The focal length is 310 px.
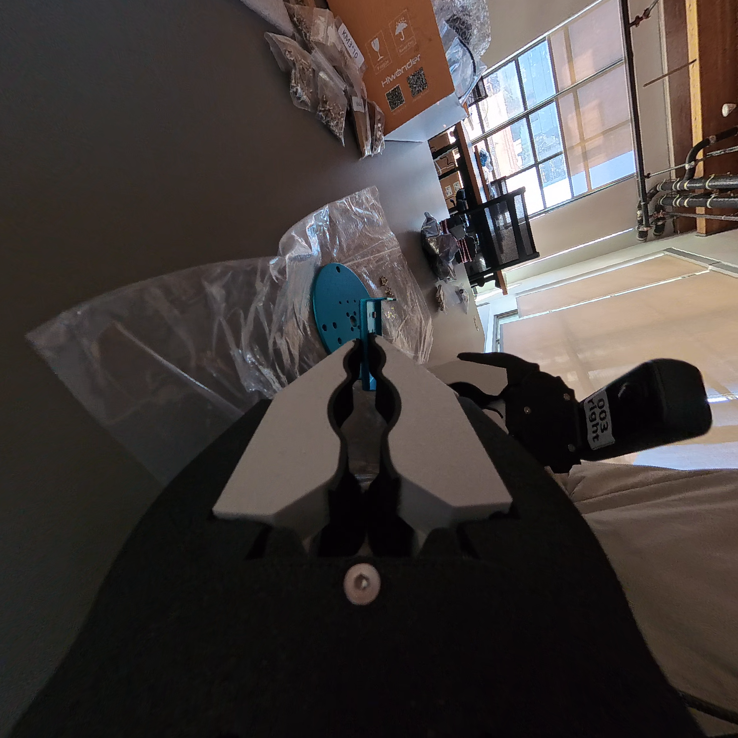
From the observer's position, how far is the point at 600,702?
0.039 m

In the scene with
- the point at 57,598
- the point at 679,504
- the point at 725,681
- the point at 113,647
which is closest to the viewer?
the point at 113,647

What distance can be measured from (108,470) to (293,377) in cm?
7.8

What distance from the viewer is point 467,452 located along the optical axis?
0.255ft

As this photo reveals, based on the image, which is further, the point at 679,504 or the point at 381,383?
the point at 679,504

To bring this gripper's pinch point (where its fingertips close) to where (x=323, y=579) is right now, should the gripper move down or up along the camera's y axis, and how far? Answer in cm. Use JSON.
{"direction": "down", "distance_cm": 4.9}

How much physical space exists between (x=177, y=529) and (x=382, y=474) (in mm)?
45

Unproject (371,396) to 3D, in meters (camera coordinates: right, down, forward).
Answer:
(0.002, 0.019, 0.215)

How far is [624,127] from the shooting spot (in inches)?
183.93

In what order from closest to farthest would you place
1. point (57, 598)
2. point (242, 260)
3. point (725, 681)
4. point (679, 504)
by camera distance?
point (57, 598) → point (242, 260) → point (725, 681) → point (679, 504)

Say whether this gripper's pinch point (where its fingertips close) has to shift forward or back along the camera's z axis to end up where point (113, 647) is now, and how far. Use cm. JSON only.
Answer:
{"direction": "back", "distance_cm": 10.7}

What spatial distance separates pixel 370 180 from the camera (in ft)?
0.993

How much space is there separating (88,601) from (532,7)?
7.157 m

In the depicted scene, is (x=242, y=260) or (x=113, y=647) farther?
(x=242, y=260)

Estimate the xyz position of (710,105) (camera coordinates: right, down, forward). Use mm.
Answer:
(4083, -3150, 3702)

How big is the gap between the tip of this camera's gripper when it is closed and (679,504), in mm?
307

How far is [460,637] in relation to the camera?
0.145 ft

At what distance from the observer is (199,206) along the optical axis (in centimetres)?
12.4

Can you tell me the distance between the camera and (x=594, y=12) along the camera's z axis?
425.6 centimetres

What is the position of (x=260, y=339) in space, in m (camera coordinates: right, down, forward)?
(-0.048, -0.013, 0.137)

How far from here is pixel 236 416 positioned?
0.385ft

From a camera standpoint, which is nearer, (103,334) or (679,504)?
(103,334)

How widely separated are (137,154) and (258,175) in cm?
6.4

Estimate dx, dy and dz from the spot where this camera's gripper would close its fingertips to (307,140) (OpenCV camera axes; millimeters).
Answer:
(-42, -141, 58)

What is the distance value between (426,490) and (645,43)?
23.193 ft

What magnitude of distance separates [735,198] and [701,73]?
1.810m

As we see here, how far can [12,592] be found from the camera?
0.064 meters
